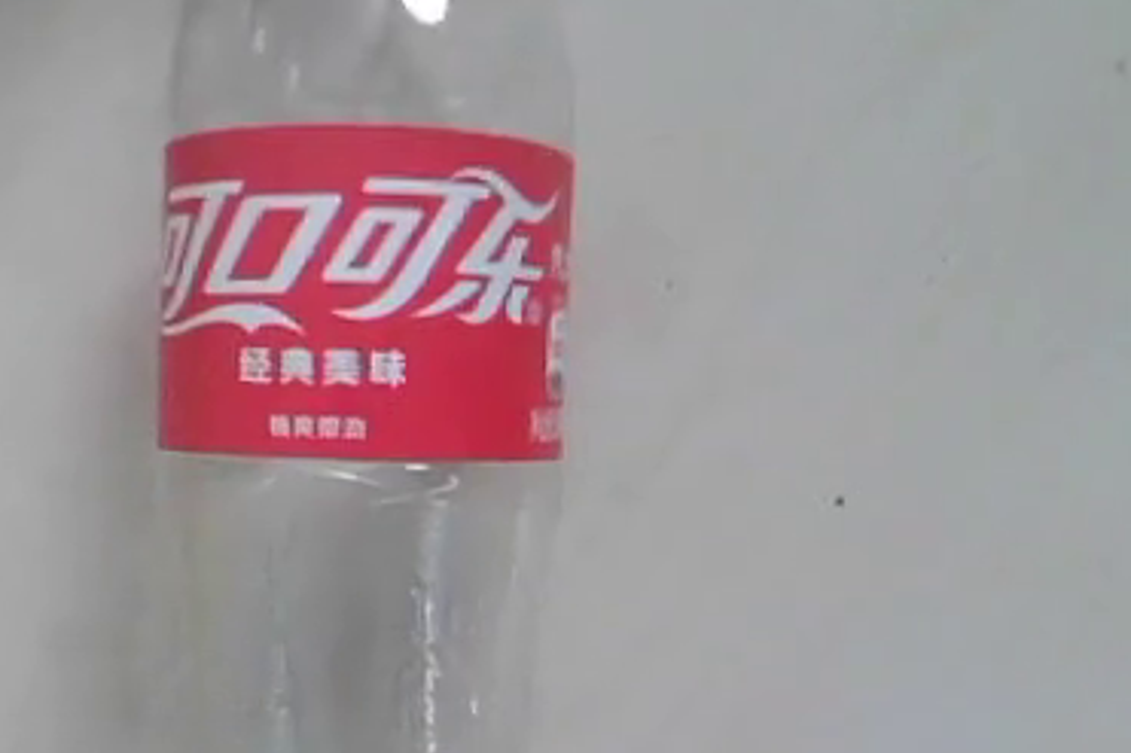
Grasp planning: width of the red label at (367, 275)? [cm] 5.8 cm wide.
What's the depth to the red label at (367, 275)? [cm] About 19.9 cm.
